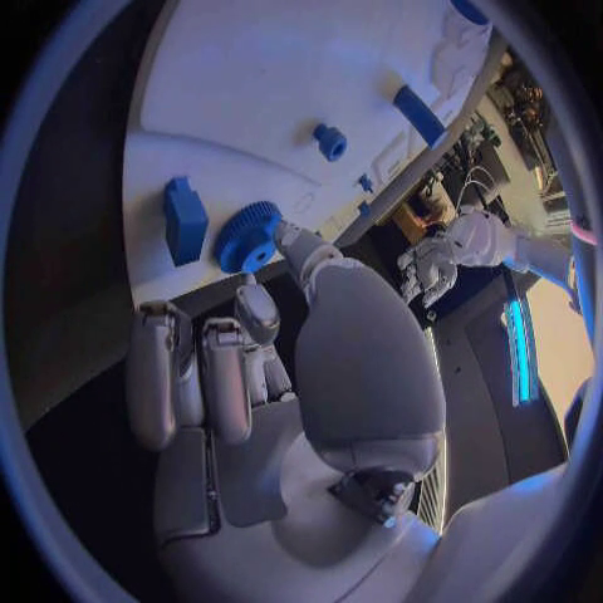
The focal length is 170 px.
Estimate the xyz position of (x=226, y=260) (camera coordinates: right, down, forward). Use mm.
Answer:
(-54, -25, 122)

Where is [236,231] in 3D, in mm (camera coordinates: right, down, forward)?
(-41, -38, 109)

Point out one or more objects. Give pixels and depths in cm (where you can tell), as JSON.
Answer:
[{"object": "gear", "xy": [248, 238], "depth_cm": 11.9}, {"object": "blue block", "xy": [186, 217]}]

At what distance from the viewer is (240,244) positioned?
0.393 ft

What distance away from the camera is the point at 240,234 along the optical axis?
11.2 centimetres

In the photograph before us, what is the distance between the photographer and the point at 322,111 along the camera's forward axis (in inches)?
2.70

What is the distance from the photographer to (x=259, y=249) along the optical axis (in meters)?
0.126

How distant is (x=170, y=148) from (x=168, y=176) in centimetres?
1.2

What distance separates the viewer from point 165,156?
0.154 ft

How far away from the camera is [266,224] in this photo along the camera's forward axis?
120 millimetres

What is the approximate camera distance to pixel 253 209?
4.32 inches

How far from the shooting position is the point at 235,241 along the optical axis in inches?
4.48
